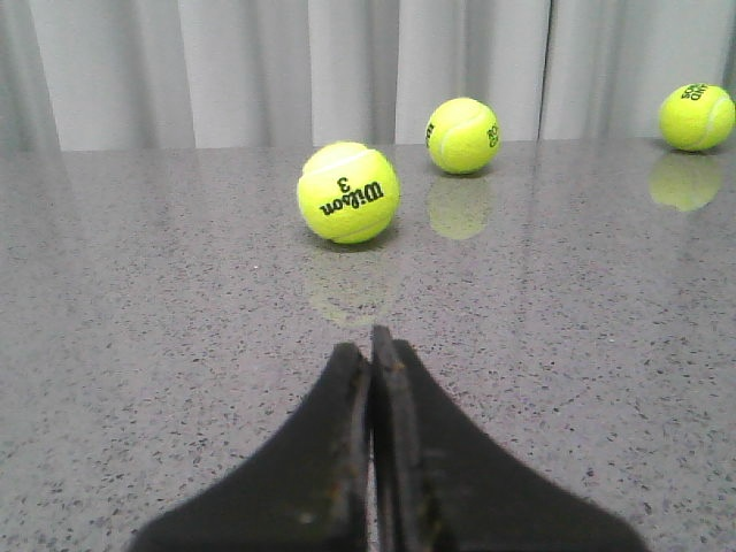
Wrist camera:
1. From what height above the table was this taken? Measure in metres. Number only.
0.159
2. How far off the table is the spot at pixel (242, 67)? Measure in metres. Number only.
0.093
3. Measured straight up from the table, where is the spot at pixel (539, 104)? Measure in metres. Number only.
0.038
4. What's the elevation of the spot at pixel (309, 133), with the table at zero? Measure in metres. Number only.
0.016
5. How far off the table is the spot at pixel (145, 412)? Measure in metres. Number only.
0.000
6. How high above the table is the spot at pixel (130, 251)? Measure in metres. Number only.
0.000
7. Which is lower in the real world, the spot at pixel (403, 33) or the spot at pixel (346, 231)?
spot at pixel (346, 231)
